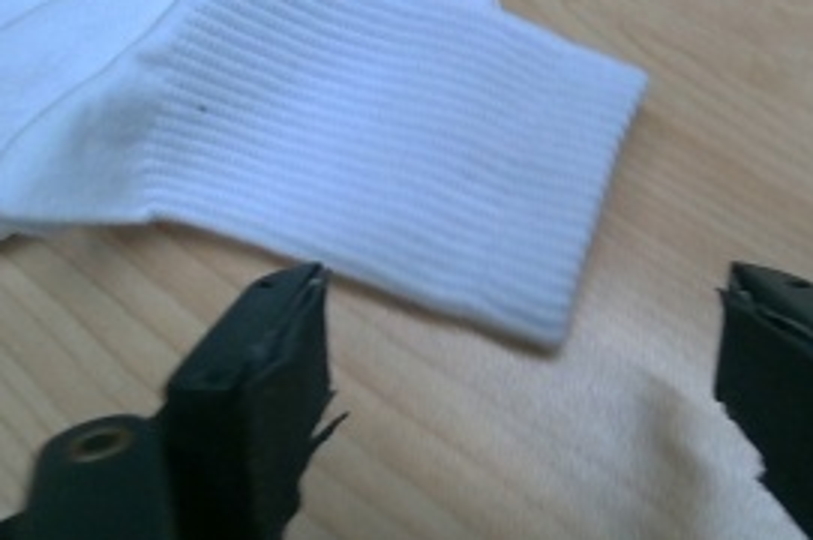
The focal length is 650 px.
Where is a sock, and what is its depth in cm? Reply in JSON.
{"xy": [337, 118], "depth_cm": 15.8}
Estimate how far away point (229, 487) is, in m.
0.068
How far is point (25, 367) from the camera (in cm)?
15.2
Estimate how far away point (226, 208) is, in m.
0.154
